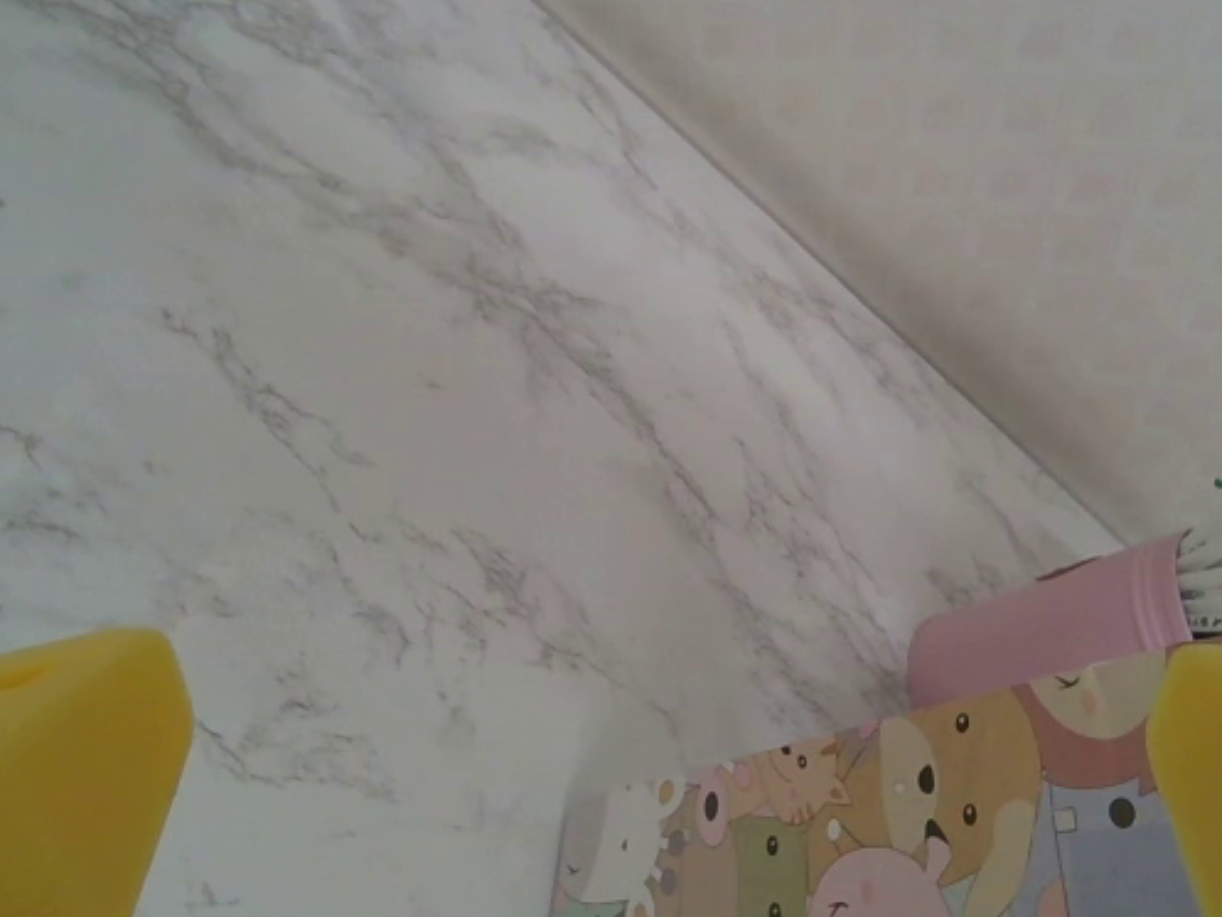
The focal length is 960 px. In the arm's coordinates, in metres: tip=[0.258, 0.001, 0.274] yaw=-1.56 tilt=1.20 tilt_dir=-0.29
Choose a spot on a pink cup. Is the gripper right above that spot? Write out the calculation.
Pink cup: at (1110, 608)
Where the gripper would land: (100, 898)
Gap right in the picture: about 0.368 m
Gap up in the picture: about 0.139 m
Picture right, in the arm's axes = (cos(yaw), sin(yaw)) = (cos(-1.56), sin(-1.56)) = (0.011, -1.000)
Picture up, in the arm's axes = (-sin(yaw), cos(yaw)) = (1.000, 0.011)
Move = gap right * picture right + gap up * picture up = 0.368 * (0.011, -1.000) + 0.139 * (1.000, 0.011) = (0.143, -0.366) m
New position = tip + move = (0.258, 0.001) + (0.143, -0.366) = (0.401, -0.365) m
Distance to move = sqrt(0.143^2 + (-0.366)^2) = 0.393 m
Lined up (within 0.02 m)? 0.393 >= 0.02, so no
